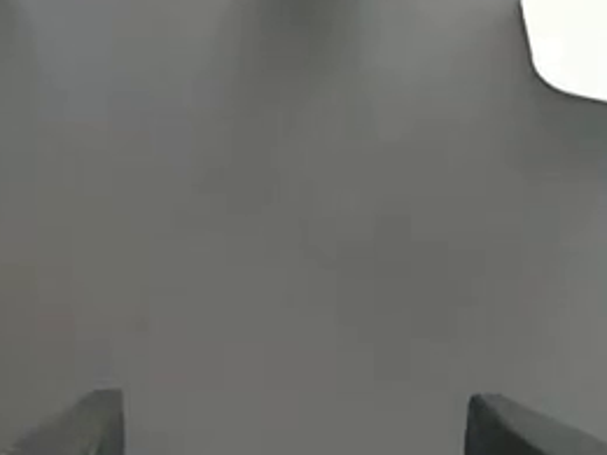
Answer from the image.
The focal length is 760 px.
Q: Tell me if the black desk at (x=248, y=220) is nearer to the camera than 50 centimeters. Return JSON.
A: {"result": true}
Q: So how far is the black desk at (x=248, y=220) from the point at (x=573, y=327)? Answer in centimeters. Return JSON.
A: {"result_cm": 17.5}
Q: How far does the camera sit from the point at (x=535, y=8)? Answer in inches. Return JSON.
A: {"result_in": 22.7}
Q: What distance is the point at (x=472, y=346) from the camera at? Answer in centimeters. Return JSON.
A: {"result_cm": 37.8}
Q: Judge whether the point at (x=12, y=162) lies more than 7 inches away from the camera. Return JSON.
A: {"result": true}
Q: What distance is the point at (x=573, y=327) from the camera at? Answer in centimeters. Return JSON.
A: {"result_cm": 40.2}
